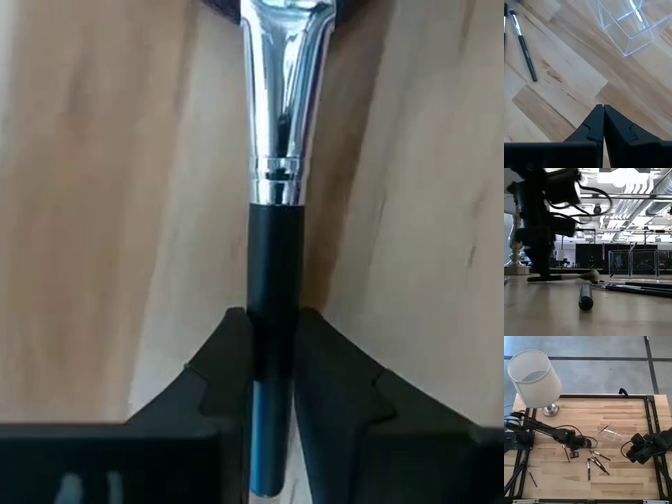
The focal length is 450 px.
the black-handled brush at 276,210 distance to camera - 0.093m
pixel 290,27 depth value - 0.086m
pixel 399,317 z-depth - 0.116m
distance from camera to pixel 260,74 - 0.090m
